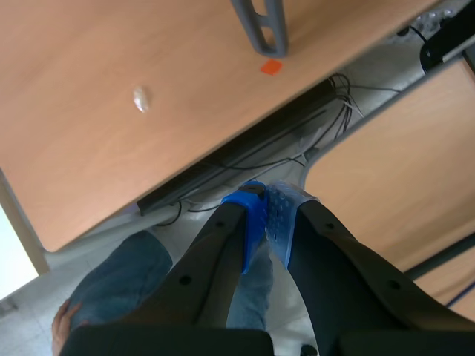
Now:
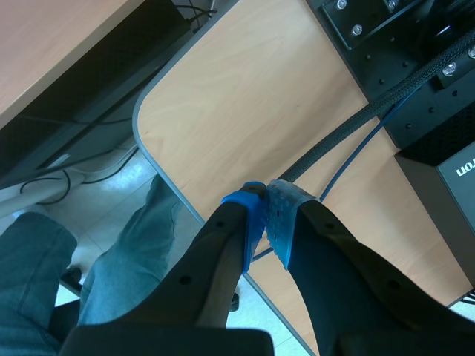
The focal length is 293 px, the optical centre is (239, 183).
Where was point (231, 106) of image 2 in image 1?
[393, 179]
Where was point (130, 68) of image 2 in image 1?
[278, 126]
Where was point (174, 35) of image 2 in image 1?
[322, 103]
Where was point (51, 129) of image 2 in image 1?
[202, 169]
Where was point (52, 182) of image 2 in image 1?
[169, 208]
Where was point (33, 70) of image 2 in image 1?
[225, 128]
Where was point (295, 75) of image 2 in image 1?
[464, 158]
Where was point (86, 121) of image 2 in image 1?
[228, 165]
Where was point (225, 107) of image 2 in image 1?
[388, 179]
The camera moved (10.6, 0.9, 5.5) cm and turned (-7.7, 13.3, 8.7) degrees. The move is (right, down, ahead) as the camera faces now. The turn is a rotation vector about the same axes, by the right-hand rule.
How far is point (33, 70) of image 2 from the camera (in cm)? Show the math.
Same point in image 1: (225, 128)
Lens distortion: small
Corrected for the turn = (225, 128) rotated by (7.7, -13.3, -8.7) degrees = (141, 91)
Parallax in x = 141 − 33 = 108 px
Pixels from centre = 141 − 239 = -98 px
Depth = (focal length × move right − pixels from centre × move ahead) / parallax = (293 × 10.6 − (-98) × 5.5) / 108 = (3105.8 − (-539)) / 108 = 3644.8 / 108 = 33.7 cm
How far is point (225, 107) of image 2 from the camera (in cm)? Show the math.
Same point in image 1: (388, 179)
Lens distortion: small
Corrected for the turn = (388, 179) rotated by (7.7, -13.3, -8.7) degrees = (307, 125)
Parallax in x = 307 − 225 = 82 px
Pixels from centre = 307 − 239 = 68 px
Depth = (focal length × move right − pixels from centre × move ahead) / parallax = (293 × 10.6 − 68 × 5.5) / 82 = (3105.8 − 374) / 82 = 2731.8 / 82 = 33.3 cm
